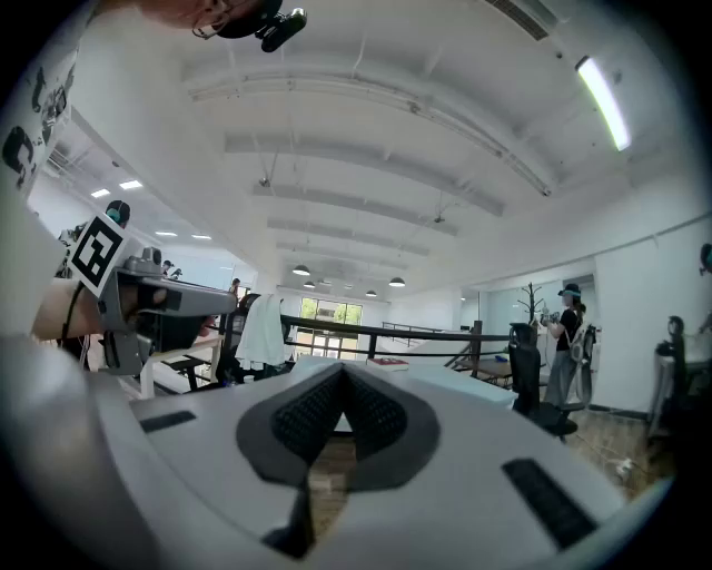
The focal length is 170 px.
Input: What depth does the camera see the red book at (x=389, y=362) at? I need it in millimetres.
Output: about 1121 millimetres
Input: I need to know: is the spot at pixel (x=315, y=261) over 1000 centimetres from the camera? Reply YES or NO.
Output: NO
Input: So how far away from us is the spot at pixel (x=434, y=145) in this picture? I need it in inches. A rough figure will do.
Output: about 78 inches
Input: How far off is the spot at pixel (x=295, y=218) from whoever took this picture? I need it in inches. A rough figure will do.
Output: about 180 inches
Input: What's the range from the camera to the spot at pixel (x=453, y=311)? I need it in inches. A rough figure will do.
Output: about 172 inches
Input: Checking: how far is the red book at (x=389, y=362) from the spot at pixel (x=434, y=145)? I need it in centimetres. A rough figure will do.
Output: about 297 centimetres
